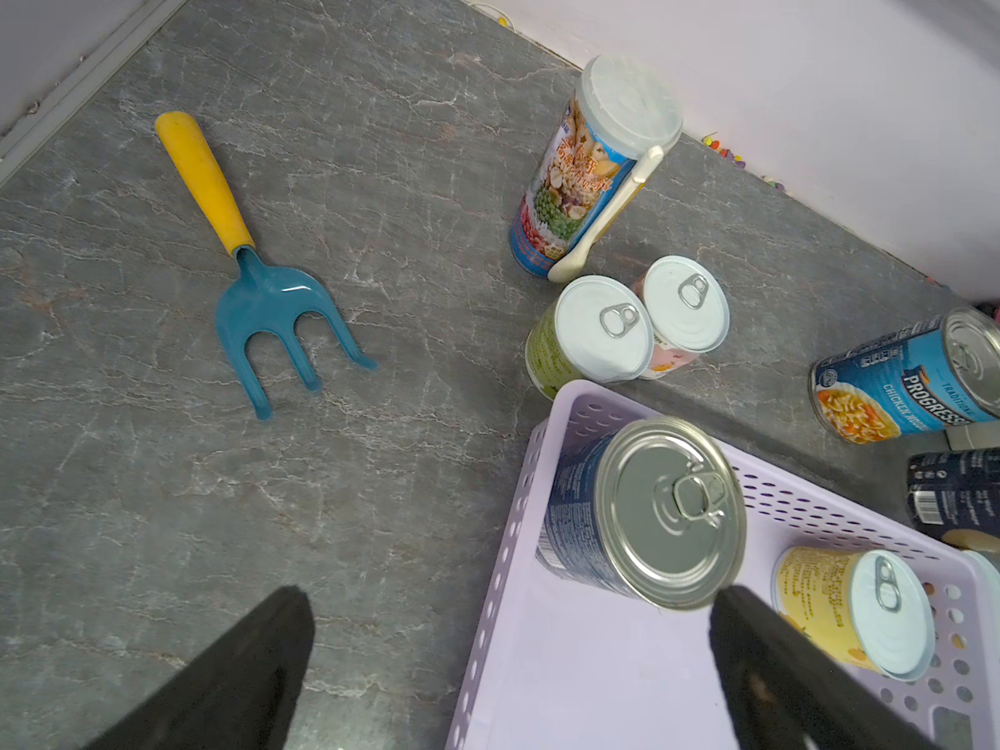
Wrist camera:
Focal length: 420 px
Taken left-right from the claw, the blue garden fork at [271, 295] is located 15.5cm left.
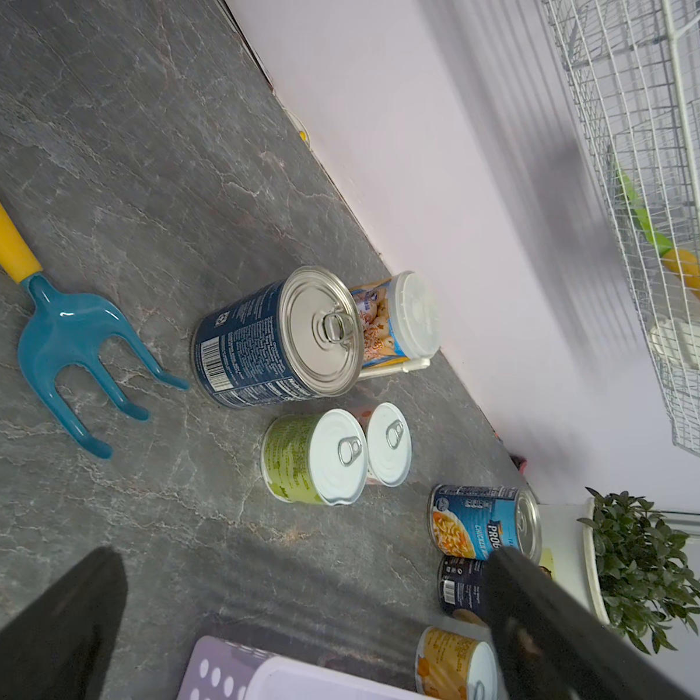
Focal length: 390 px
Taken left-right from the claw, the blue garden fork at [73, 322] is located 14.4cm left.
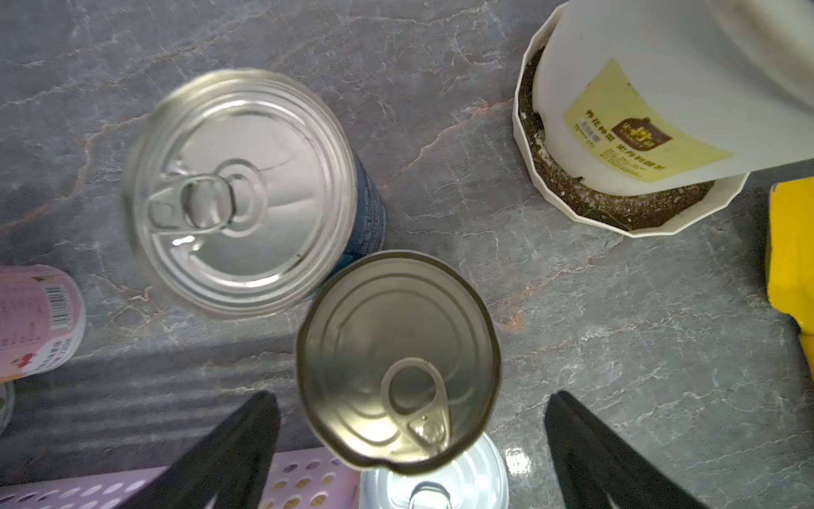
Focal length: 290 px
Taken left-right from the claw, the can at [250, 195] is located 5.9cm left.
